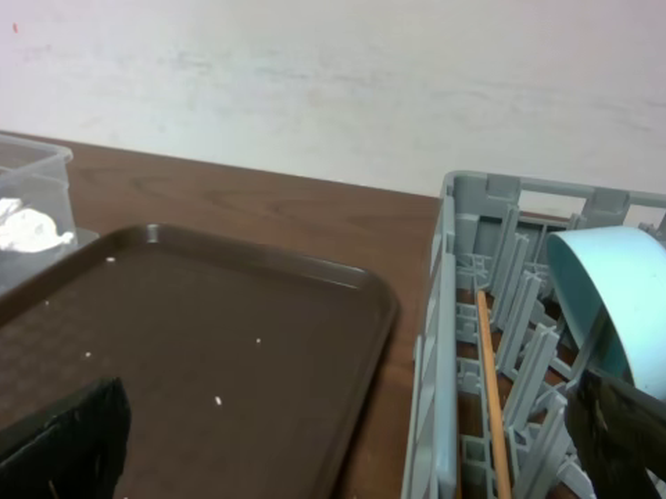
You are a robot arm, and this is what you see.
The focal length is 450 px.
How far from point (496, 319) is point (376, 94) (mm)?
327 mm or so.
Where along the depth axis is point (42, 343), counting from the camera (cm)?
34.1 cm.
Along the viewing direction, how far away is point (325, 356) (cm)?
The depth is 34.3 cm.
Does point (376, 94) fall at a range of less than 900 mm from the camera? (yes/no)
yes
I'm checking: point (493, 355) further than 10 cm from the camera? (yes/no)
yes
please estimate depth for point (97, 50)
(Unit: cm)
Looks like 64.5 cm.
